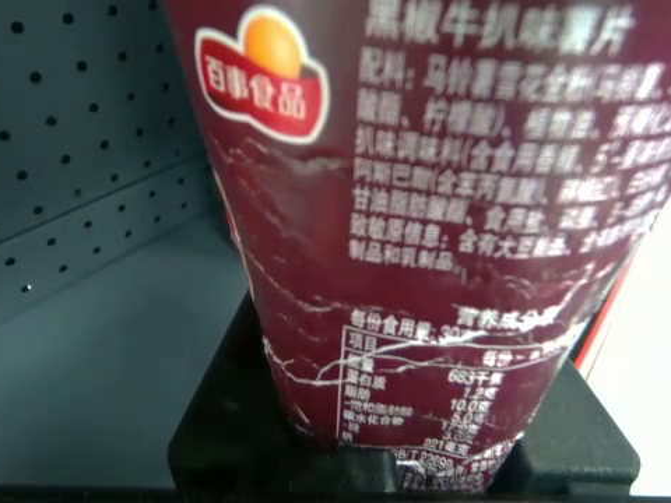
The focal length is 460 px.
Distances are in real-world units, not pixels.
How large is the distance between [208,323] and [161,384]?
0.053 metres

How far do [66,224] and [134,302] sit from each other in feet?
0.220

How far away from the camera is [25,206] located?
268 millimetres

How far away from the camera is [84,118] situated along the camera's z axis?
0.887ft

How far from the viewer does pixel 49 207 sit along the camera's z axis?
280 millimetres

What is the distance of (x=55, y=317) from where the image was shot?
300 millimetres

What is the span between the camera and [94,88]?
26.6cm

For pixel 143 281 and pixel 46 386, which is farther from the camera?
pixel 143 281

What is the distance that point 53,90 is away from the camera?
249mm

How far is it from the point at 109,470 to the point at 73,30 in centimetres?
23.2

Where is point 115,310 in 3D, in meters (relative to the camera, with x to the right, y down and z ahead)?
(-0.148, 0.040, 0.310)

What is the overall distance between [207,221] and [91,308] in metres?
0.116

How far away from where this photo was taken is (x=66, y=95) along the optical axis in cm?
25.6

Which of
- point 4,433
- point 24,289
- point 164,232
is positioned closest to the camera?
point 4,433

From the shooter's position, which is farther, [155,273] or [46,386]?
[155,273]

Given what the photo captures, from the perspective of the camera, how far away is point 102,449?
0.244m

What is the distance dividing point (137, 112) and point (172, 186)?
67 millimetres

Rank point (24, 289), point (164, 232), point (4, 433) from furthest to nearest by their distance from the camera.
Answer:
point (164, 232)
point (24, 289)
point (4, 433)

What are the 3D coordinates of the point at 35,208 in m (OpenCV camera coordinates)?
(-0.180, -0.026, 0.276)

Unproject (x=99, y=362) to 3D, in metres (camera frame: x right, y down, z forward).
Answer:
(-0.145, 0.068, 0.282)

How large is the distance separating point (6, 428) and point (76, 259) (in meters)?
0.113

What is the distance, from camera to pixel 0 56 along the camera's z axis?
0.731ft

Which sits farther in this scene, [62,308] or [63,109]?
[62,308]
